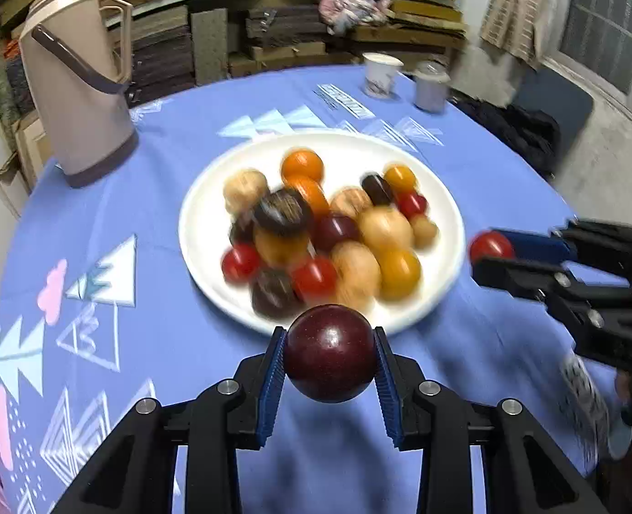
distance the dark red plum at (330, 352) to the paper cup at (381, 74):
52.6 centimeters
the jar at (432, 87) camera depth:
41.2 centimeters
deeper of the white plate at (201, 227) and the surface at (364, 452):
The white plate at (201, 227)
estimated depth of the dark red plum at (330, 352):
9.3 centimeters
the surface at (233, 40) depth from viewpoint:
128.9 centimeters
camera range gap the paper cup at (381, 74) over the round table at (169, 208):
15.2 centimeters
